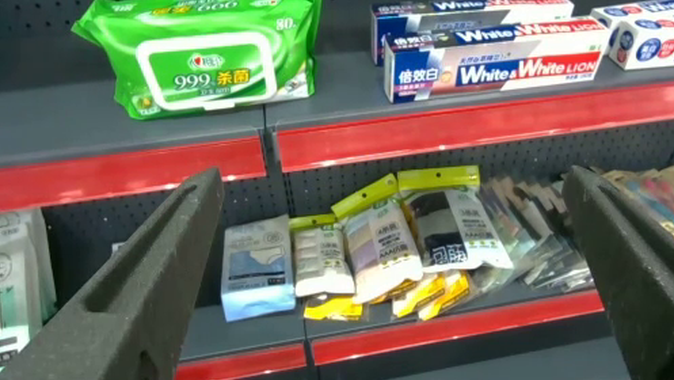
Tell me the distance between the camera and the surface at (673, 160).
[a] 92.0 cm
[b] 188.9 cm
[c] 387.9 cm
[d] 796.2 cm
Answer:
a
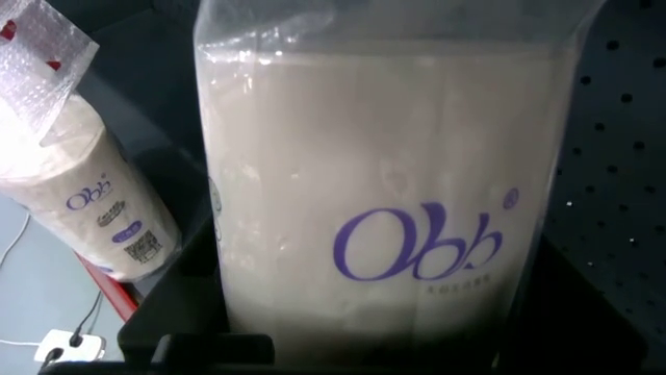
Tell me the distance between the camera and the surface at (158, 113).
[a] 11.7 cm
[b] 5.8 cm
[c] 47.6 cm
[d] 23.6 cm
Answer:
c
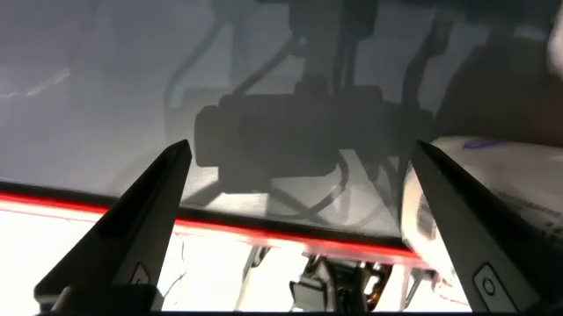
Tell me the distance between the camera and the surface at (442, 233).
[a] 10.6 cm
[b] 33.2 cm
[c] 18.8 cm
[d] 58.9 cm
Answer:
a
